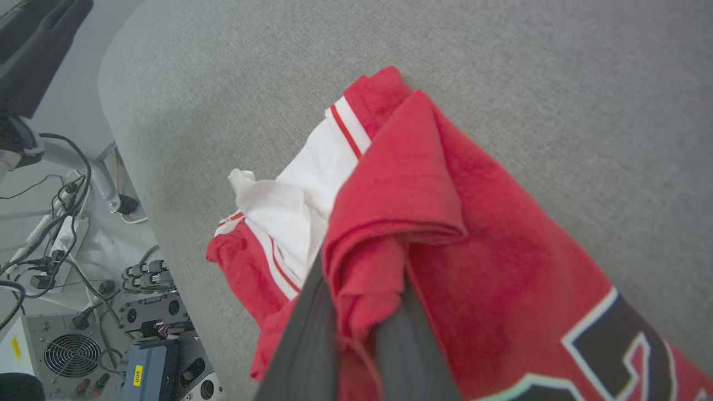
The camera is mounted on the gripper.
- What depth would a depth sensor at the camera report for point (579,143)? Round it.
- About 14 cm.
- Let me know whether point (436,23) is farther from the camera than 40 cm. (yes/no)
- No.
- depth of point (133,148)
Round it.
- About 30 cm.
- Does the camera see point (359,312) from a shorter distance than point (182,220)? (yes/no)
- Yes.
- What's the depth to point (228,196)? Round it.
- About 22 cm.
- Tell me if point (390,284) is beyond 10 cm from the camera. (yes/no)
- No.
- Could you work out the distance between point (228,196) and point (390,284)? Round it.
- About 19 cm.
